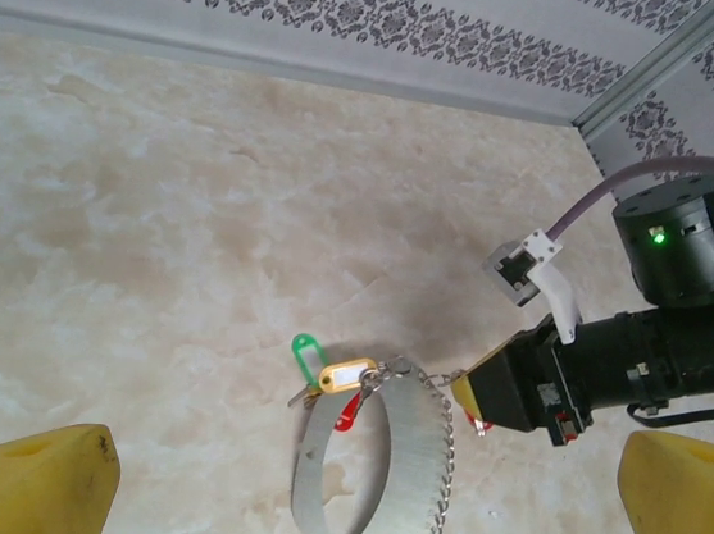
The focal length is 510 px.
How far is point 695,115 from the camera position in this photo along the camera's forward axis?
2.468 feet

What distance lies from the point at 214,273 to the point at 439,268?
240 millimetres

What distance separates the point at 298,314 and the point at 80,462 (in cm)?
35.6

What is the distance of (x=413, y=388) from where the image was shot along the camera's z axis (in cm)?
43.6

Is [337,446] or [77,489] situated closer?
[77,489]

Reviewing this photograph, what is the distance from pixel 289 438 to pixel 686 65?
0.80 m

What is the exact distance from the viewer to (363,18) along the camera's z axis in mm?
584

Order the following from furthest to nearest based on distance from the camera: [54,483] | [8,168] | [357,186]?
[357,186] → [8,168] → [54,483]

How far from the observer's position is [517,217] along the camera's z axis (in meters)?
0.65

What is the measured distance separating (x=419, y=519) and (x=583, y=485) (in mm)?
198

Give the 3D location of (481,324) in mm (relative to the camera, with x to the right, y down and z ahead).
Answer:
(132, 61, 533)

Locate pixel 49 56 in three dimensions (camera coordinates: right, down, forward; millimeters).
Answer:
(-273, -187, 448)

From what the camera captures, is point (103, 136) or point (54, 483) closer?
point (54, 483)

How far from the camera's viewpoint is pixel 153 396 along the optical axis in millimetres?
357

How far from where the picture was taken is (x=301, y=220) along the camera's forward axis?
489mm

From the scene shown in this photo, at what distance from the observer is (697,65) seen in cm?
74.6

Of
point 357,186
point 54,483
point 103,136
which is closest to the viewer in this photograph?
point 54,483

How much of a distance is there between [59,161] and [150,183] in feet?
0.23

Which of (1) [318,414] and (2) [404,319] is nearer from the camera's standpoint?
(1) [318,414]

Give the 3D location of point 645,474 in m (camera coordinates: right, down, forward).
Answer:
(0.050, 0.036, 0.086)

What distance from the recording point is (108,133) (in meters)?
0.44

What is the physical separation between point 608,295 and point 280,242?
0.45 m

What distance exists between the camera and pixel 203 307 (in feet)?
1.33
